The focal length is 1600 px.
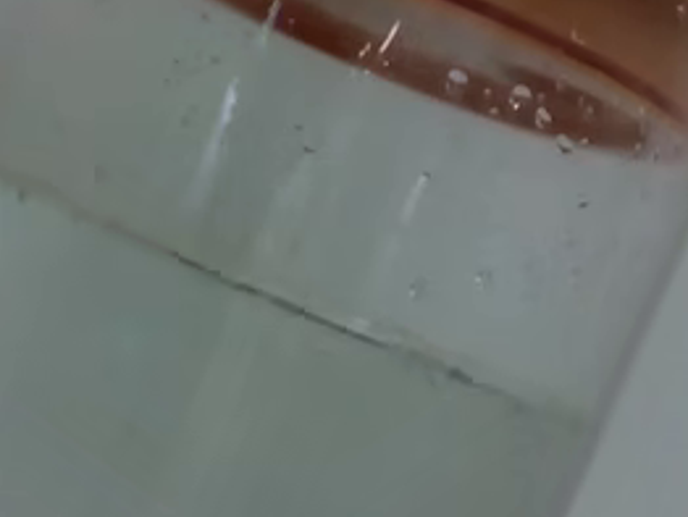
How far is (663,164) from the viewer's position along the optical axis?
12.40 inches

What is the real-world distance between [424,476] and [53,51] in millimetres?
106

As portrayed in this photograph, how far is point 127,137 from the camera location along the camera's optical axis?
28.9 centimetres

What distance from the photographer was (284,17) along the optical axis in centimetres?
28.9

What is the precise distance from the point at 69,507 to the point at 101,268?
45 mm

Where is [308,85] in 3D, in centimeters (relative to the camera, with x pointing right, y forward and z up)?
(-0.6, 28.7, 3.1)

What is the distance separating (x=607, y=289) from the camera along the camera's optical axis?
1.012ft

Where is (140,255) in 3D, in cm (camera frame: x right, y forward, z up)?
(-3.6, 28.7, 0.1)

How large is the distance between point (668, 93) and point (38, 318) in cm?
12.4

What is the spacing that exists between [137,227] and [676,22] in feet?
0.338

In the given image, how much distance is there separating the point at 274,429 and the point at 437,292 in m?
0.038

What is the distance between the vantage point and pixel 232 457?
0.288 meters

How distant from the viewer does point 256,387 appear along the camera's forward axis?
0.940 feet

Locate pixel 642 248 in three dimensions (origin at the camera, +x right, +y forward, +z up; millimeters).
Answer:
(56, 314, 2)

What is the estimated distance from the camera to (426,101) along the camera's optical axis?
290 millimetres

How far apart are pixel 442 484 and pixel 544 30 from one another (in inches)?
3.29

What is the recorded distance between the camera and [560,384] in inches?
12.00

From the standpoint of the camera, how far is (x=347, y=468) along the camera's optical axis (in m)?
0.291
